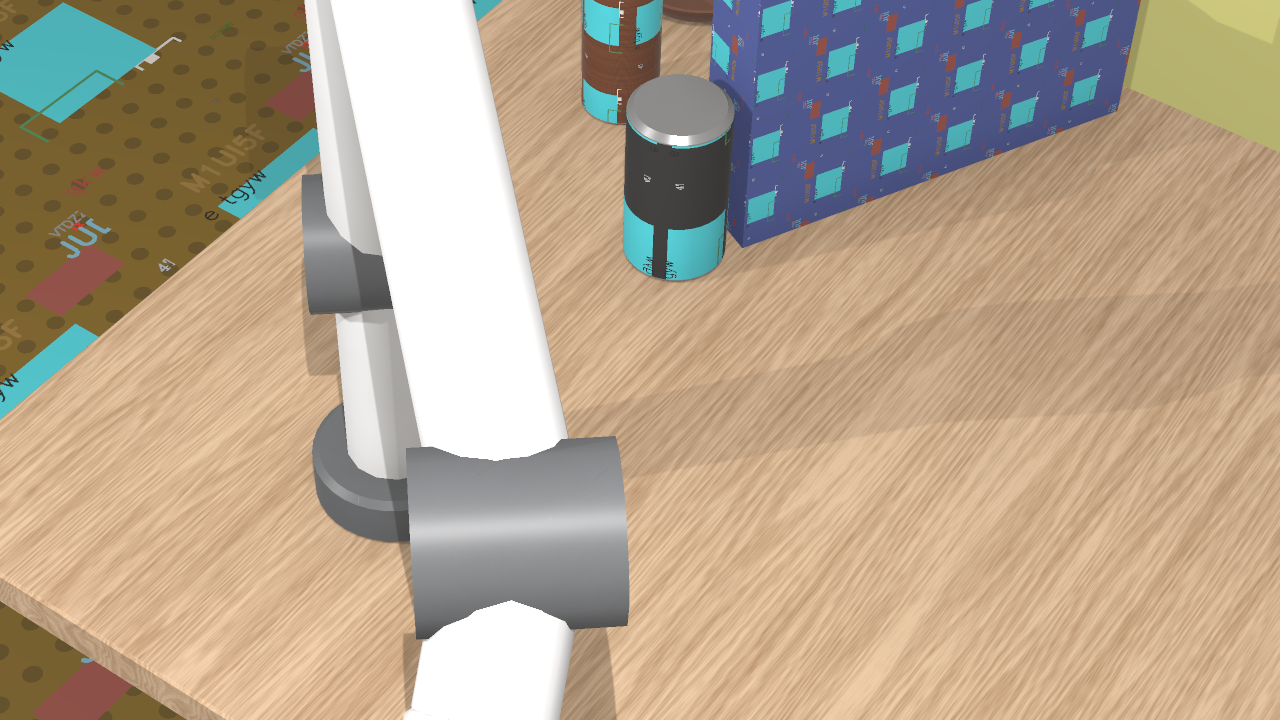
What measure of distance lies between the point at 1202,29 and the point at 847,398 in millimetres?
707

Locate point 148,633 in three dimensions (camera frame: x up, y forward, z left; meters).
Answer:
(-0.152, 1.380, 0.272)

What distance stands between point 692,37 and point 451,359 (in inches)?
33.32

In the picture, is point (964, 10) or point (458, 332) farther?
point (964, 10)

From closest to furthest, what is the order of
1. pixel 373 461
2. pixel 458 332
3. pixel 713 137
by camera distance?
1. pixel 458 332
2. pixel 373 461
3. pixel 713 137

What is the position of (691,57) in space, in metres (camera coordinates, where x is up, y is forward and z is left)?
(0.211, 1.738, -0.036)

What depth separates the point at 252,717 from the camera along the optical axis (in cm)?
134.2

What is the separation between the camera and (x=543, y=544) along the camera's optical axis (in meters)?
0.918

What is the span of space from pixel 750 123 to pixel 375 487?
0.330m

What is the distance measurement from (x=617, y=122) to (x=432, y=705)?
0.807 metres

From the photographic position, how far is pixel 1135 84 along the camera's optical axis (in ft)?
7.011

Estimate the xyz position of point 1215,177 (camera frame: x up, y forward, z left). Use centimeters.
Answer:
(12.2, 166.4, -38.5)

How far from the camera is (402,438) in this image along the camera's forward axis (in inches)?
54.82

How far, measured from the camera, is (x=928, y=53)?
1568 mm

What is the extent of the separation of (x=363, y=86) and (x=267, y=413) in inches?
21.41

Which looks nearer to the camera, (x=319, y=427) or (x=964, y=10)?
(x=319, y=427)

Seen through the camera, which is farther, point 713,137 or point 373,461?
point 713,137

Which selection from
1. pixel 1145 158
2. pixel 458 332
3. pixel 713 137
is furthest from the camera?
pixel 1145 158

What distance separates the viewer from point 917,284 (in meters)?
1.586

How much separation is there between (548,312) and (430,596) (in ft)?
2.141

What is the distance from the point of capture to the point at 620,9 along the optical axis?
161.0cm

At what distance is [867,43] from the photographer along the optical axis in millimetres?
1532

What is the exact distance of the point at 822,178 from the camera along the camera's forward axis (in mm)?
1598
